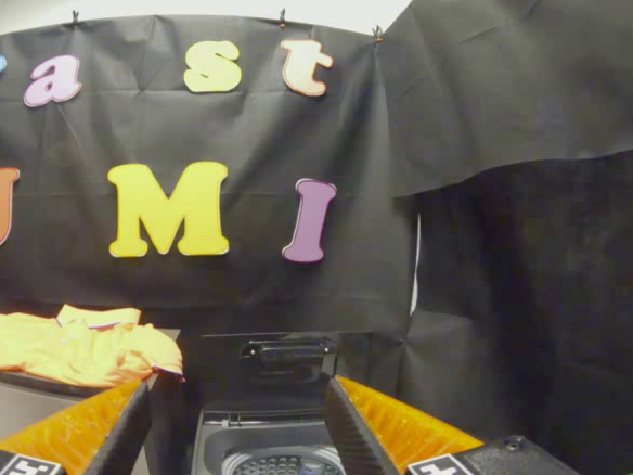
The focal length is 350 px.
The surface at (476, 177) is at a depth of 0.750 m.
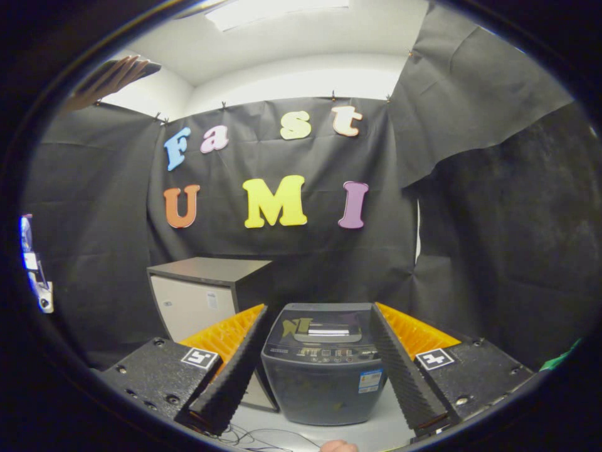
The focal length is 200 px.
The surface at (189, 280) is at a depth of 0.507 m.
